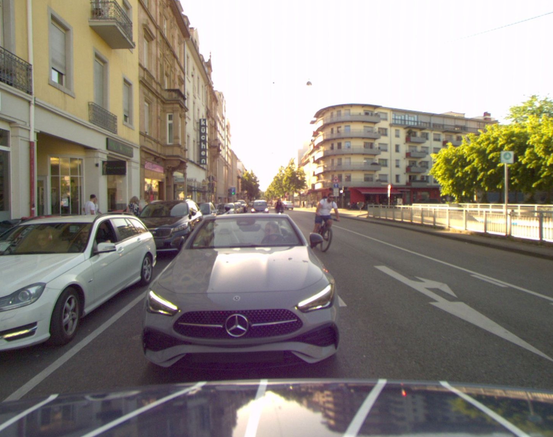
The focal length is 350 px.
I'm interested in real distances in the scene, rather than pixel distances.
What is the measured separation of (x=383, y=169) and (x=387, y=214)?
41730mm

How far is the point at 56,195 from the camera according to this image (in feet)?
49.9

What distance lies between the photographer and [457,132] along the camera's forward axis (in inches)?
2836

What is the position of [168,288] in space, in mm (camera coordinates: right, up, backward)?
(-1058, -673, -3389)

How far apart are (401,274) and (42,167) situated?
13.1 metres

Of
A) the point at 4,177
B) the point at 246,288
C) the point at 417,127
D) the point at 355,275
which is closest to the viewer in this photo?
the point at 246,288

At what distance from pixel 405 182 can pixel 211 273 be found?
67989 millimetres

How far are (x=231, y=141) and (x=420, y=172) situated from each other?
39.3 meters

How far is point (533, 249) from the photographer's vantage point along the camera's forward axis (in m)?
11.1

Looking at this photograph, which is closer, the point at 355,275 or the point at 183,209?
the point at 355,275

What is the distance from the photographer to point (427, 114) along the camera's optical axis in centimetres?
6781

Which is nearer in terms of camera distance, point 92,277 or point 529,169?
point 92,277

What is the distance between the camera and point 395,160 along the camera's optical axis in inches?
2563

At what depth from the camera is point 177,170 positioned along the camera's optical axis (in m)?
25.4

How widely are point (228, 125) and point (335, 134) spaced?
72.6 ft

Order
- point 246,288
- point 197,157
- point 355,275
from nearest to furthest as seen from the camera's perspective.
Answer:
point 246,288
point 355,275
point 197,157

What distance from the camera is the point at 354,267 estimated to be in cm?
861

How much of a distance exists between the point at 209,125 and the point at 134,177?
2771 centimetres

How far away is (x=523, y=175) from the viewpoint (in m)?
27.2

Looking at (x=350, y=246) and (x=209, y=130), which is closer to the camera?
(x=350, y=246)

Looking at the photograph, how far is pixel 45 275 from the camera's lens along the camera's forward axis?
4.06 meters

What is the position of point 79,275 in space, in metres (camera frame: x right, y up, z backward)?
(-2.51, -0.72, -4.40)

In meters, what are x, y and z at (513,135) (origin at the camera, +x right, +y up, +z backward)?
(18.30, 6.46, -27.63)
